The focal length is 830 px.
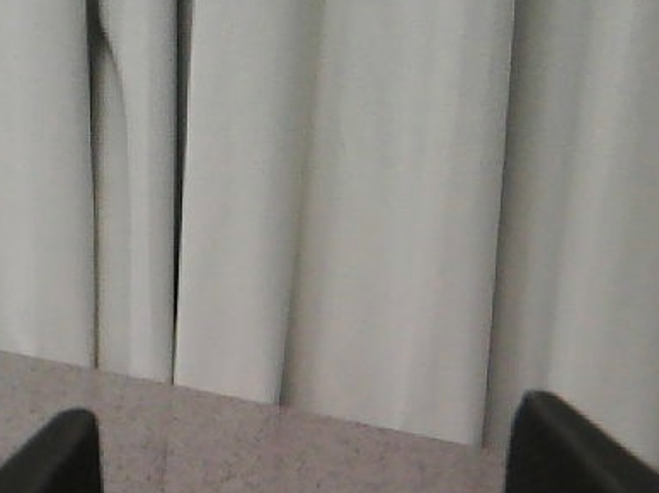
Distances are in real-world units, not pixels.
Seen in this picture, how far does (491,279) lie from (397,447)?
15.0 cm

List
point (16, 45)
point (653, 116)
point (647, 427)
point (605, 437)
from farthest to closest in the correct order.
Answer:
point (16, 45) > point (647, 427) > point (653, 116) > point (605, 437)

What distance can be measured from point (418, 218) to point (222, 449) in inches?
9.00

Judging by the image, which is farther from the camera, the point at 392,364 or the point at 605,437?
the point at 392,364

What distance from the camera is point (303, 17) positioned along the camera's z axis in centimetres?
65.2

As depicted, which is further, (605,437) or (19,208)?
(19,208)

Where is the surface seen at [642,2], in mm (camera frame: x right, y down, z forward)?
(215, -168, 580)

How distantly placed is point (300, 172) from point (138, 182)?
135mm

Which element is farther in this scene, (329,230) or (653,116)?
(329,230)

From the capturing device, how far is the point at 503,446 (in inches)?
26.79

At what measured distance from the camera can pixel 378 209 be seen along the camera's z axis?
67.4 cm

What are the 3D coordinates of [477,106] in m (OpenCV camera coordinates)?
(0.109, -0.103, 0.615)

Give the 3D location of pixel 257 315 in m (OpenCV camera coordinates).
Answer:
(-0.059, 0.057, 0.689)

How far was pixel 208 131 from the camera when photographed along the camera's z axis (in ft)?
2.170

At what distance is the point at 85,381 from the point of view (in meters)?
0.703

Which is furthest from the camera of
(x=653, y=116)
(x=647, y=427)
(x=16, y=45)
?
(x=16, y=45)

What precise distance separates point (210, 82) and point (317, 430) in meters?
0.288

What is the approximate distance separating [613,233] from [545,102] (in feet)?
0.360

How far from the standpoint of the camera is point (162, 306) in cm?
70.9

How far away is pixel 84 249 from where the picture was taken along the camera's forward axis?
2.370ft

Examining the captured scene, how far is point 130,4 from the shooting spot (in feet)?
2.172

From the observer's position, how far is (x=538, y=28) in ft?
2.047

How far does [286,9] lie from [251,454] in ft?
1.110
